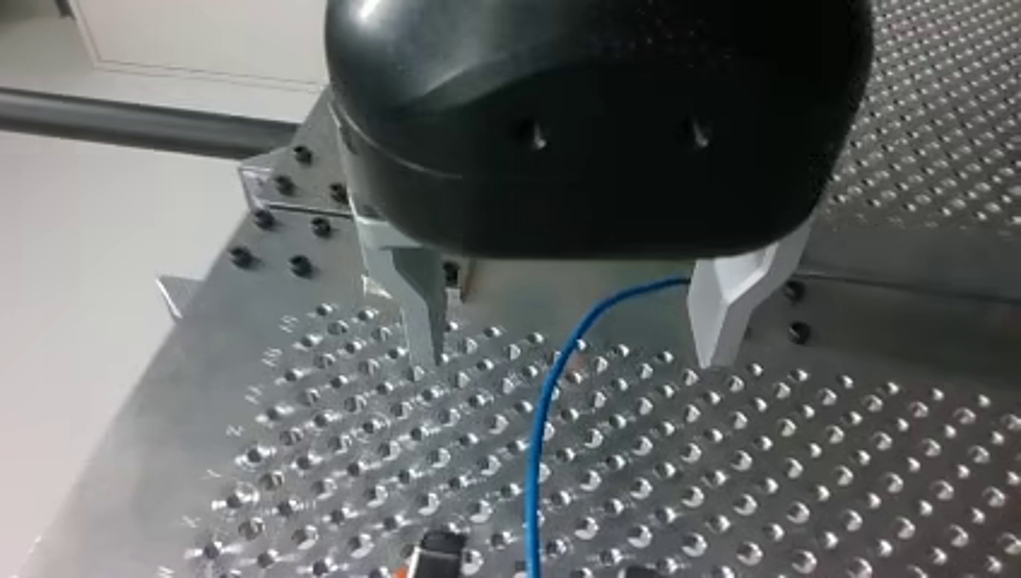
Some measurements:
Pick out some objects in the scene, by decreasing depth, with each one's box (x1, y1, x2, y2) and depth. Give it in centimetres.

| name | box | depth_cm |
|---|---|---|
| black metal bolt | [275, 176, 296, 195] | 40.0 |
| black metal bolt | [311, 217, 332, 238] | 37.7 |
| black metal bolt | [783, 282, 807, 303] | 36.4 |
| black metal bolt | [229, 246, 255, 270] | 36.0 |
| black metal bolt | [289, 255, 313, 277] | 35.6 |
| black metal bolt | [787, 320, 812, 344] | 34.7 |

